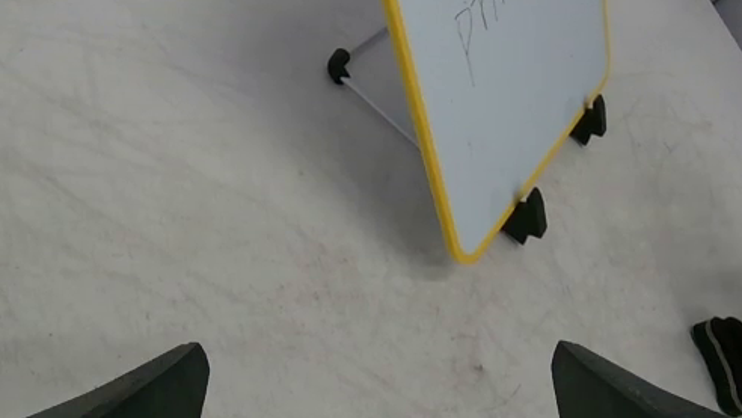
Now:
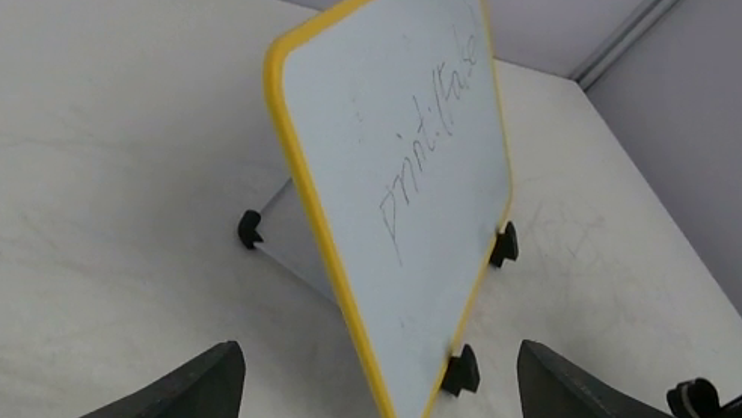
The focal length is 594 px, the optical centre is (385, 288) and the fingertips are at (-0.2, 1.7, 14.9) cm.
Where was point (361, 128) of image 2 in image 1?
out of view
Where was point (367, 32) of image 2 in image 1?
out of view
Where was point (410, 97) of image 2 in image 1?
out of view
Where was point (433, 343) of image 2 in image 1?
[501, 182]
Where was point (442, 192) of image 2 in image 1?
[525, 35]
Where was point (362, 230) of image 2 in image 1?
[433, 29]
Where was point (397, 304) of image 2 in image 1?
[464, 119]
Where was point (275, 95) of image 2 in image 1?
out of view
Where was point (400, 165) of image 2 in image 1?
out of view
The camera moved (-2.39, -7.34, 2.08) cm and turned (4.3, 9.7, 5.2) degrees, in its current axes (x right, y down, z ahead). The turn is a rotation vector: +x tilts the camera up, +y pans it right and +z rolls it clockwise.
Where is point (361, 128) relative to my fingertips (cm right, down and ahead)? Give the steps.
In image 1: out of view, so can't triangulate
Depth ≈ 26.4 cm
Right of the camera = (x - centre x) · depth / focal length = (361 - 385) · 26.4 / 594 = -1.1 cm
Down from the camera = (y - centre y) · depth / focal length = (128 - 288) · 26.4 / 594 = -7.1 cm
Offset = (right, down, depth) - fingertips = (-1.1, -7.1, 26.4) - (-0.2, 1.7, 14.9) = (-0.9, -8.8, 11.5) cm
If I closed now, would that point be between the fingertips? no
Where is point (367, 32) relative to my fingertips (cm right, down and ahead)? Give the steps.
In image 1: out of view, so can't triangulate
Depth ≈ 26.8 cm
Right of the camera = (x - centre x) · depth / focal length = (367 - 385) · 26.8 / 594 = -0.8 cm
Down from the camera = (y - centre y) · depth / focal length = (32 - 288) · 26.8 / 594 = -11.6 cm
Offset = (right, down, depth) - fingertips = (-0.8, -11.6, 26.8) - (-0.2, 1.7, 14.9) = (-0.6, -13.3, 11.9) cm
If I closed now, would that point be between the fingertips? no
